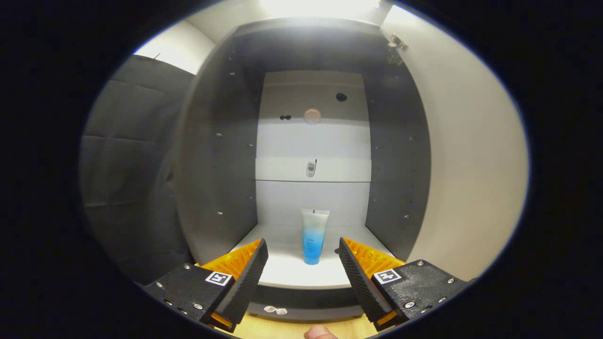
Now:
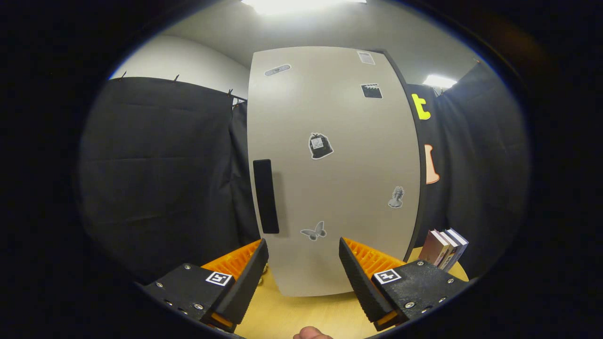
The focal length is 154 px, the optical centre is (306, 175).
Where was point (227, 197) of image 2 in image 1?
[173, 195]
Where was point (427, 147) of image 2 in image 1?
hidden
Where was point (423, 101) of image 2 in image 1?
hidden
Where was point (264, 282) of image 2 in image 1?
hidden
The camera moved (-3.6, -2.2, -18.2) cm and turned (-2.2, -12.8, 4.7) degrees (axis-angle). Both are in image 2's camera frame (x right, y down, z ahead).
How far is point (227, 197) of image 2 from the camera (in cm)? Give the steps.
Match in image 1: (173, 195)
Lens distortion: too large to triangulate
Depth ~ 98.1 cm
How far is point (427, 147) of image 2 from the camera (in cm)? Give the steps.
Match in image 1: hidden, so can't triangulate
Depth ~ 78.9 cm
